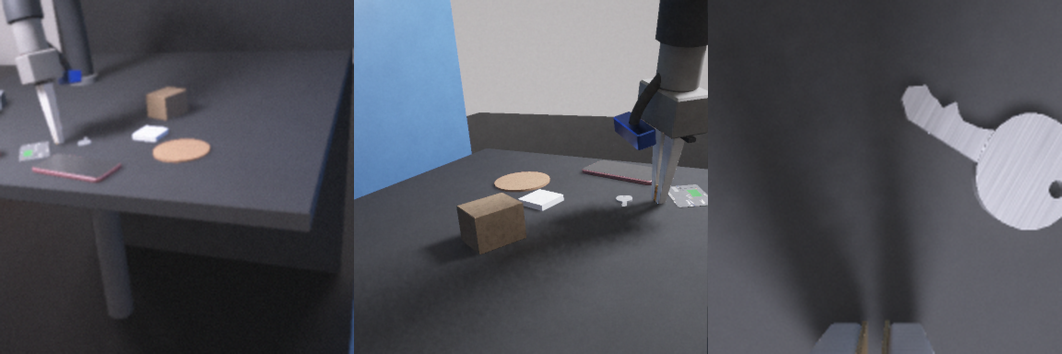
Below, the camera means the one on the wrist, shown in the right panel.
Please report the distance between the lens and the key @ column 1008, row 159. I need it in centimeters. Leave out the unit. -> 10.8
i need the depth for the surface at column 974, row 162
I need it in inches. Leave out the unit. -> 4.3
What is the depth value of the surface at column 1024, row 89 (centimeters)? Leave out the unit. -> 11.0
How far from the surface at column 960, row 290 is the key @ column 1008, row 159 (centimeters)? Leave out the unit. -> 3.0
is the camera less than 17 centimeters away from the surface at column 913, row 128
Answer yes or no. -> Yes.
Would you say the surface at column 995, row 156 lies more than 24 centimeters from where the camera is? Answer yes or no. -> No.
